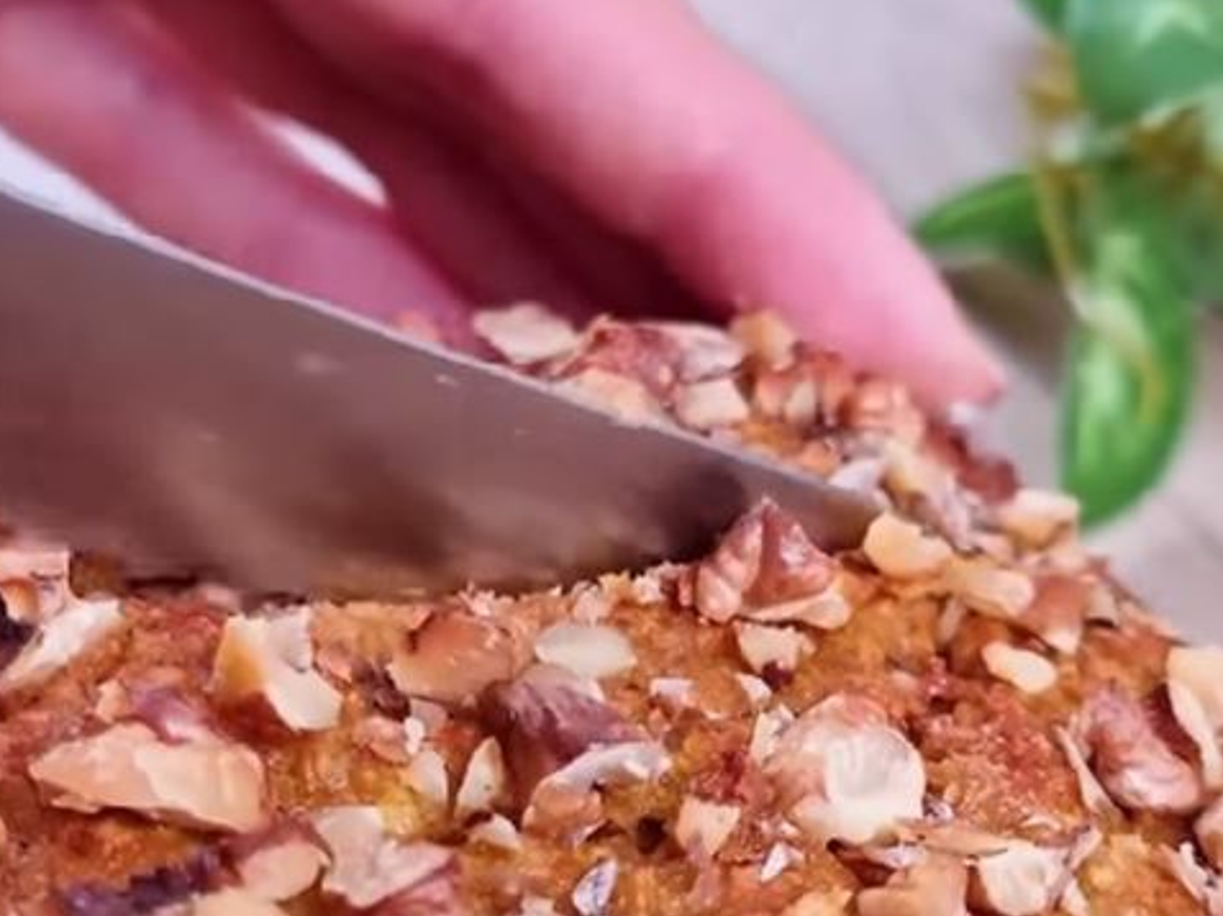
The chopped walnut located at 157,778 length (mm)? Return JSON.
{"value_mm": 12}
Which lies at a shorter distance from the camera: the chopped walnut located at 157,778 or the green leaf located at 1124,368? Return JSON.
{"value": "chopped walnut"}
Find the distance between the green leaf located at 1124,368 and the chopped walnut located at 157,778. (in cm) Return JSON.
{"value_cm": 14}
